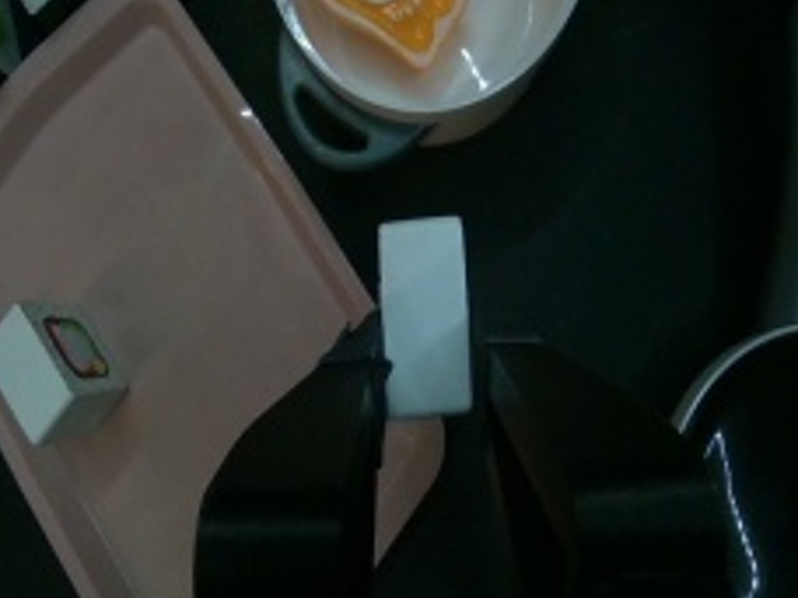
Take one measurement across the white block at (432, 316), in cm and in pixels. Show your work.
Physical size ≈ 1.9 cm
Edges: (384, 319), (468, 314)
Size in pixels = √((468 − 384)² + (319 − 314)²) = 84 px
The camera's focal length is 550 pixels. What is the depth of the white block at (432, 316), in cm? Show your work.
Depth = focal length × physical size / size in pixels = 550 × 1.9 / 84 = 12.4 cm
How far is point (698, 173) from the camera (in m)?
0.231
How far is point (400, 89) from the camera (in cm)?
22.7
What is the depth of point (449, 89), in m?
0.230
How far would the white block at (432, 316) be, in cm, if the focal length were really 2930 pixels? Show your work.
Depth = focal length × physical size / size in pixels = 2930 × 1.9 / 84 = 66.3 cm
